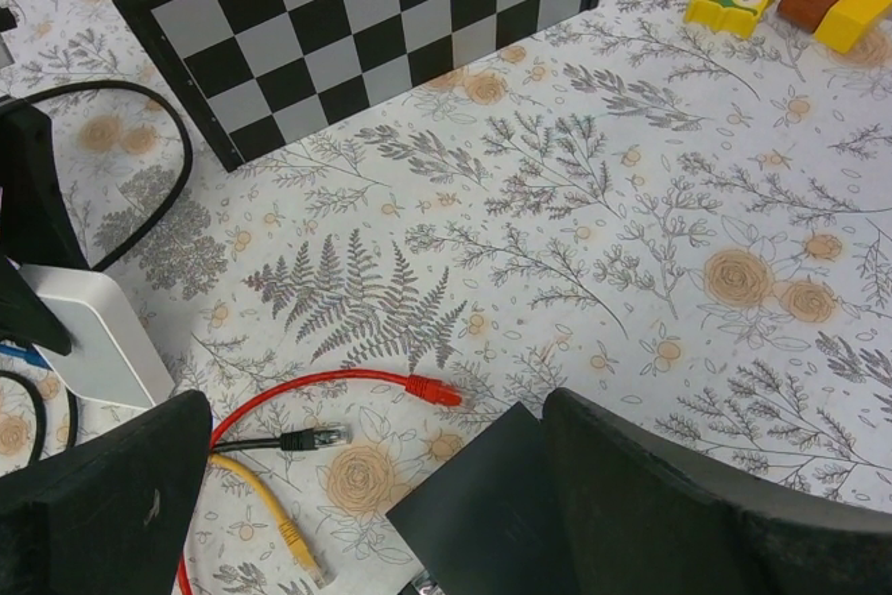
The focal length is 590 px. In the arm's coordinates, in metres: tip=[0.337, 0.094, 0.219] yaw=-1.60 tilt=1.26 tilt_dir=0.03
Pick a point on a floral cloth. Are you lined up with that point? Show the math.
Floral cloth: pixel (624, 221)
Spot straight below the gripper: (436, 488)
Gap right in the image ≈ 0.129 m
Gap up in the image ≈ 0.171 m
Image right, in the arm's axes = (cos(yaw), sin(yaw)) = (cos(-1.60), sin(-1.60)) = (-0.029, -1.000)
Image up, in the arm's axes = (-sin(yaw), cos(yaw)) = (1.000, -0.029)
Move = gap right × image right + gap up × image up = 0.129 × (-0.029, -1.000) + 0.171 × (1.000, -0.029) = (0.167, -0.134) m
New position = tip + move = (0.337, 0.094) + (0.167, -0.134) = (0.504, -0.040) m
Length of the move = √(0.167² + (-0.134)²) = 0.214 m
Lined up (within 0.02 m)? 0.214 ≥ 0.02, so no
